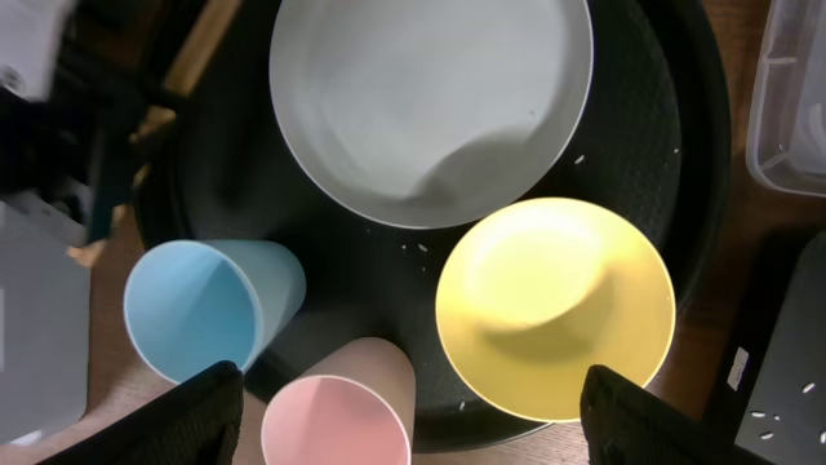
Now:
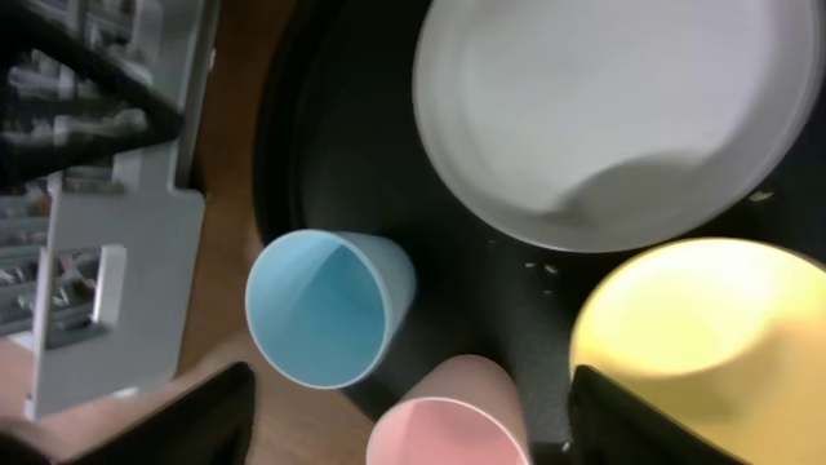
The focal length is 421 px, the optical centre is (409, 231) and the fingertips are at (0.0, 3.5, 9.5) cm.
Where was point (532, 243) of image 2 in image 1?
[398, 226]
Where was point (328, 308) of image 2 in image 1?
[213, 316]
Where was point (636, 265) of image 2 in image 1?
[478, 231]
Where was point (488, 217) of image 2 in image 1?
[356, 208]
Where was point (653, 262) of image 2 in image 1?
[493, 227]
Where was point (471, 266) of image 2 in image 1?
[354, 256]
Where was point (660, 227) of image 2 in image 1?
[503, 196]
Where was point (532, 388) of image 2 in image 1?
[424, 359]
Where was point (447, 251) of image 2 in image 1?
[329, 245]
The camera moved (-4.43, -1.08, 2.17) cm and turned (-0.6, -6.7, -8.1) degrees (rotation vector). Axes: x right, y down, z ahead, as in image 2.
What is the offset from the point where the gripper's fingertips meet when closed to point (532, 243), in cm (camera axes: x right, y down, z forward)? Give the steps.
In image 1: (398, 226)
Lens distortion: small
With the camera's turn undone = (398, 226) rotated by (0.6, 6.7, 8.1) degrees = (448, 224)
Disparity in x = 448 - 532 = -84 px
Pixels from centre = 448 - 409 = 39 px
Depth = (focal length * move right - pixels from centre * move ahead) / disparity = (421 * (-4.43) - 39 * 2.17) / (-84) = (-1865.03 - 84.63) / (-84) = -1949.66 / (-84) = 23.2 cm
Right of the camera = (x - centre x) * depth / focal length = (532 - 409) * 23.2 / 421 = 6.8 cm
Down from the camera = (y - centre y) * depth / focal length = (243 - 231) * 23.2 / 421 = 0.7 cm
From the fingertips = (right, down, depth) - fingertips = (6.8, 0.7, 23.2) - (0.0, 3.5, 9.5) = (6.8, -2.8, 13.7) cm
Between the fingers? no
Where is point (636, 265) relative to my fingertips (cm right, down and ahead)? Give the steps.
In image 1: (478, 231)
Lens distortion: small
With the camera's turn undone = (478, 231) rotated by (0.6, 6.7, 8.1) degrees = (529, 240)
Disparity in x = 529 - 636 = -107 px
Pixels from centre = 529 - 409 = 120 px
Depth = (focal length * move right - pixels from centre * move ahead) / disparity = (421 * (-4.43) - 120 * 2.17) / (-107) = (-1865.03 - 260.4) / (-107) = -2125.43 / (-107) = 19.9 cm
Right of the camera ~ 10.9 cm
Down from the camera ~ 1.6 cm
From the fingertips = (right, down, depth) - fingertips = (10.9, 1.6, 19.9) - (0.0, 3.5, 9.5) = (10.9, -1.9, 10.4) cm
Between the fingers? no
